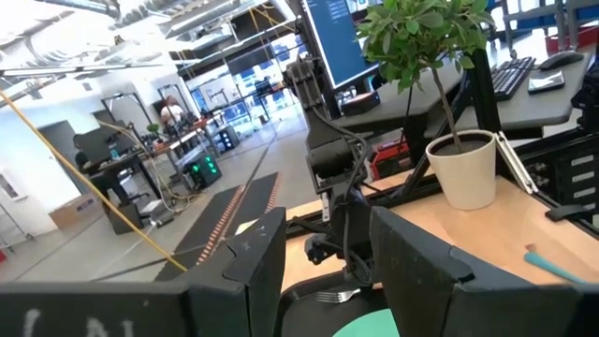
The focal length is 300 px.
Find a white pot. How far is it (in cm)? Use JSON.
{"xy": [463, 168], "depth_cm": 59.4}
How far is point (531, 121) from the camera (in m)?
0.753
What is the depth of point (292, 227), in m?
0.831
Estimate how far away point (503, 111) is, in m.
0.864
